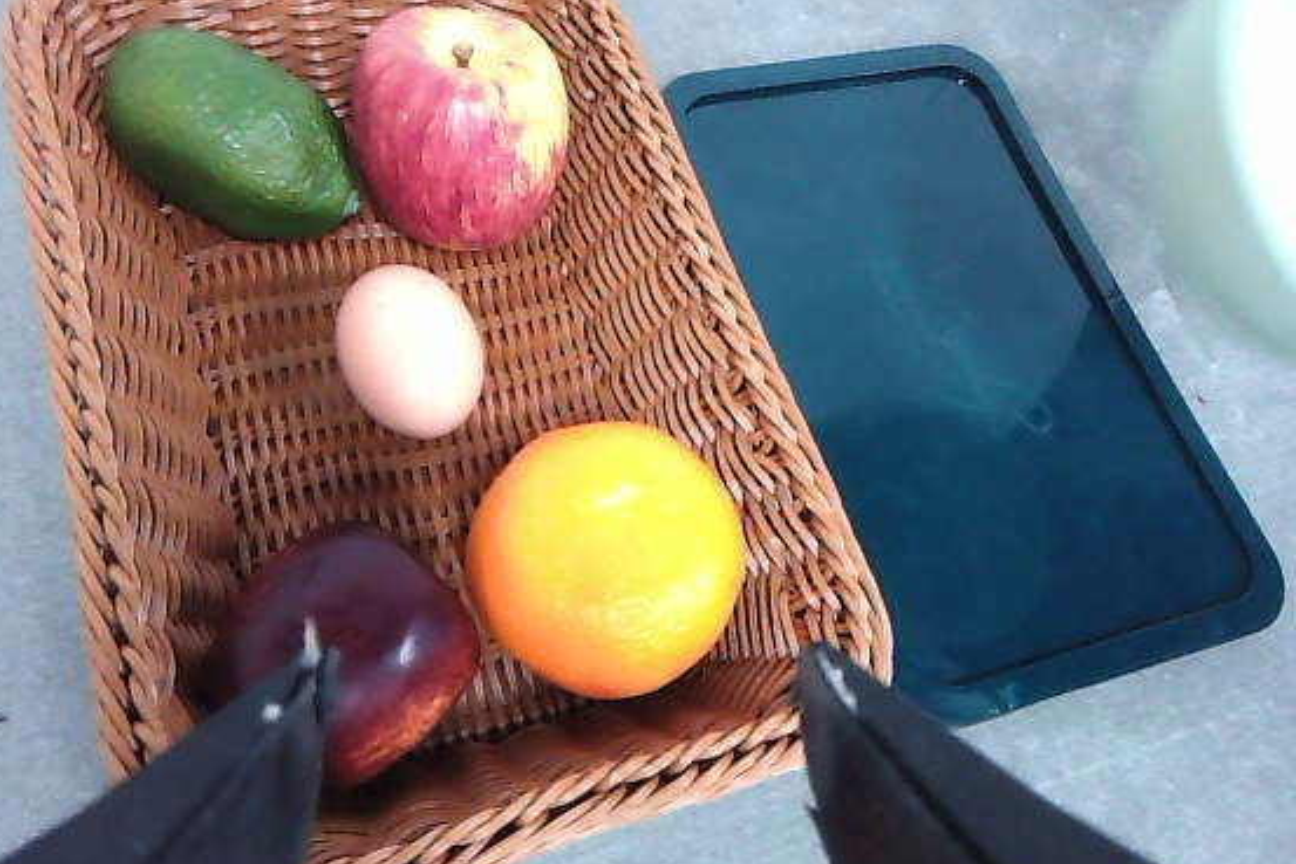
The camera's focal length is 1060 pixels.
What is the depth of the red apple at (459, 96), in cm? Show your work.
Physical span ≈ 7.6 cm
Edges: (459, 8), (459, 247)
Apparent span = 247 - 8 = 239 px
Distance = focal length · physical span / apparent span = 1060 · 7.6 / 239 = 33.7 cm
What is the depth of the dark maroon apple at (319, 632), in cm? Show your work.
Physical span ≈ 5.9 cm
Edges: (247, 584), (441, 715)
Apparent span = √((441 - 247)² + (715 - 584)²) = 234 px
Distance = focal length · physical span / apparent span = 1060 · 5.9 / 234 = 26.7 cm
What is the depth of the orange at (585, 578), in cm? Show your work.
Physical span ≈ 7.4 cm
Edges: (512, 652), (702, 461)
Apparent span = √((702 - 512)² + (652 - 461)²) = 269 px
Distance = focal length · physical span / apparent span = 1060 · 7.4 / 269 = 29.2 cm
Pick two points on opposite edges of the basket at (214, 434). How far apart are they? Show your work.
Physical span ≈ 20.0 cm
Edges: (71, 489), (731, 260)
Apparent span = √((731 - 71)² + (489 - 260)²) = 699 px
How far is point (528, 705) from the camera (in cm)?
31.6
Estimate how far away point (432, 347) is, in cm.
31.6
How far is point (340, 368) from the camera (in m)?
0.328
